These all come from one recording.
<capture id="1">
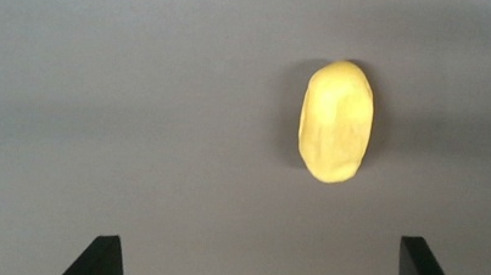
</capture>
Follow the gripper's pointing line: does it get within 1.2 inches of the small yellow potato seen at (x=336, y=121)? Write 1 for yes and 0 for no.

0

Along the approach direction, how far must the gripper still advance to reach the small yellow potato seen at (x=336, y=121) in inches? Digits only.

6.4

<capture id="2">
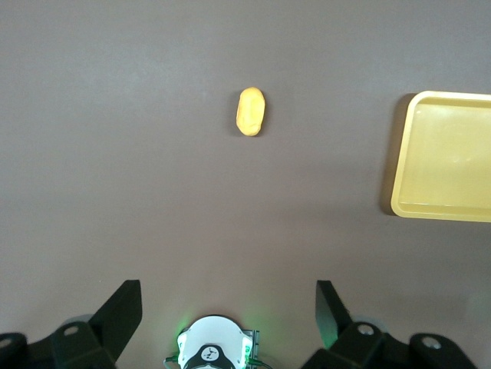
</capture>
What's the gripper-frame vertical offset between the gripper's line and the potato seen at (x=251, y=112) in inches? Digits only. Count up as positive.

6.6

